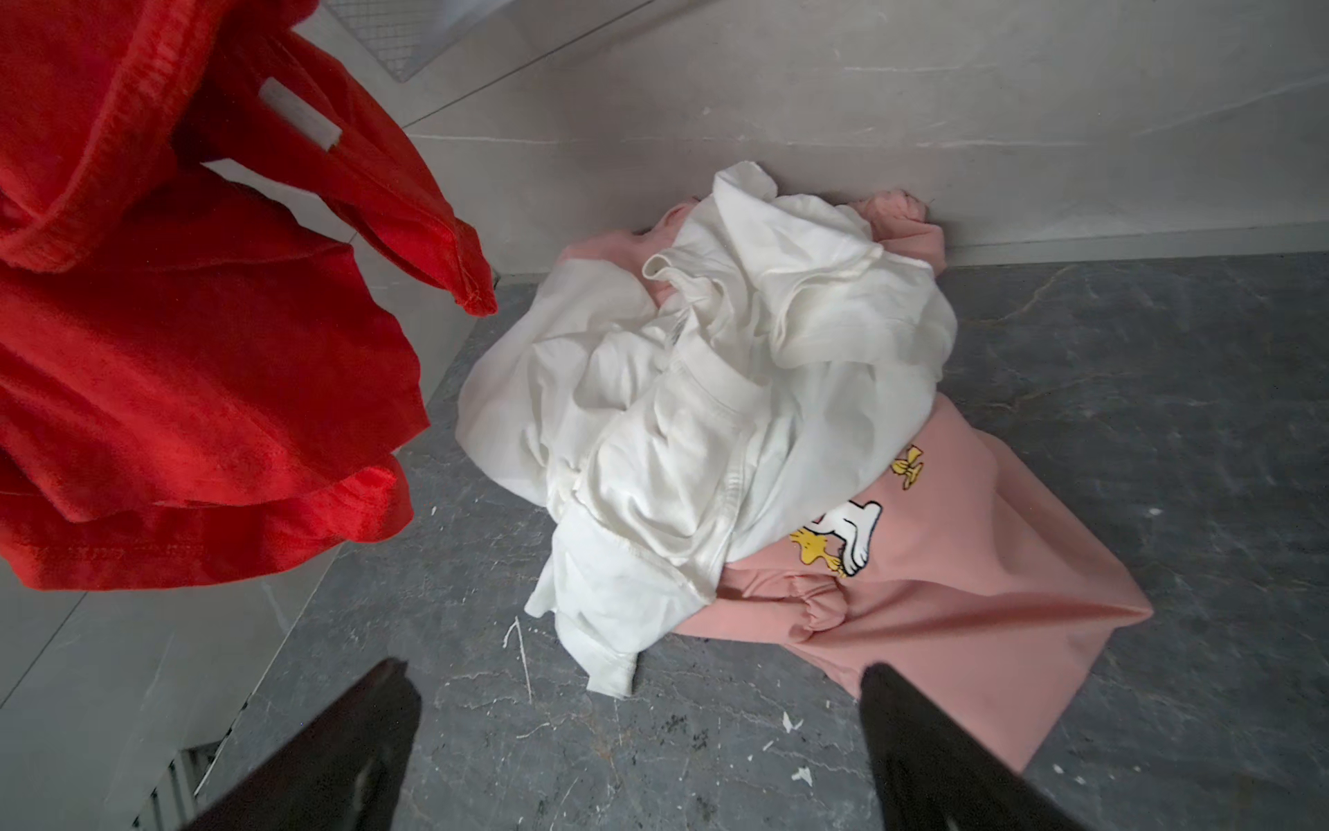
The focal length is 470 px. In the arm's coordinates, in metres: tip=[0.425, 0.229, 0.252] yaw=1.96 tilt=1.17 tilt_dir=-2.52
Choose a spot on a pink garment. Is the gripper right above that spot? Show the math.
Pink garment: at (893, 212)
Where the gripper would land: (834, 748)
Error right in the image ≈ 0.131 m
Error up in the image ≈ 0.315 m
Image right, in the arm's axes = (cos(yaw), sin(yaw)) = (cos(1.96), sin(1.96)) = (-0.379, 0.925)
Image up, in the arm's axes = (-sin(yaw), cos(yaw)) = (-0.925, -0.379)
Move = error right · image right + error up · image up = 0.131 · (-0.379, 0.925) + 0.315 · (-0.925, -0.379) = (-0.341, 0.002) m
Goal = tip + move = (0.425, 0.229) + (-0.341, 0.002) = (0.084, 0.231) m
Length of the move = √((-0.341)² + 0.002²) = 0.341 m
Lined up (within 0.02 m)? 0.341 ≥ 0.02, so no
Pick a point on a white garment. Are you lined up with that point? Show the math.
White garment: at (689, 422)
Where the gripper would land: (834, 748)
Error right in the image ≈ -0.025 m
Error up in the image ≈ 0.138 m
Image right, in the arm's axes = (cos(yaw), sin(yaw)) = (cos(1.96), sin(1.96)) = (-0.379, 0.925)
Image up, in the arm's axes = (-sin(yaw), cos(yaw)) = (-0.925, -0.379)
Move = error right · image right + error up · image up = -0.025 · (-0.379, 0.925) + 0.138 · (-0.925, -0.379) = (-0.118, -0.075) m
Goal = tip + move = (0.425, 0.229) + (-0.118, -0.075) = (0.307, 0.154) m
Length of the move = √((-0.118)² + (-0.075)²) = 0.140 m
Lined up (within 0.02 m)? 0.140 ≥ 0.02, so no
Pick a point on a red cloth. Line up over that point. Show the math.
Red cloth: at (210, 373)
Where the gripper would land: (834, 748)
Error right in the image ≈ -0.142 m
Error up in the image ≈ 0.095 m
Image right, in the arm's axes = (cos(yaw), sin(yaw)) = (cos(1.96), sin(1.96)) = (-0.379, 0.925)
Image up, in the arm's axes = (-sin(yaw), cos(yaw)) = (-0.925, -0.379)
Move = error right · image right + error up · image up = -0.142 · (-0.379, 0.925) + 0.095 · (-0.925, -0.379) = (-0.034, -0.167) m
Goal = tip + move = (0.425, 0.229) + (-0.034, -0.167) = (0.391, 0.062) m
Length of the move = √((-0.034)² + (-0.167)²) = 0.170 m
Lined up already (within 0.02 m)? 0.170 ≥ 0.02, so no
